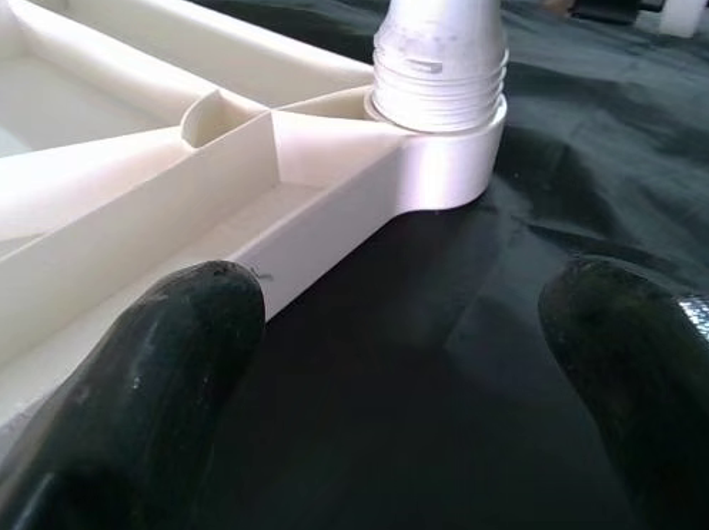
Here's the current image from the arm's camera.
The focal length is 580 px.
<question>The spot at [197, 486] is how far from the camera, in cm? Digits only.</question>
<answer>7.1</answer>
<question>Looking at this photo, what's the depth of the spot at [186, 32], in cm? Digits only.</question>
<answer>30.9</answer>
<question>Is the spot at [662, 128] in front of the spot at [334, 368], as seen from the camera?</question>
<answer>No.</answer>
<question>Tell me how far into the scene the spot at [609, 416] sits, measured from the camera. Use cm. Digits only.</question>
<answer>8.0</answer>
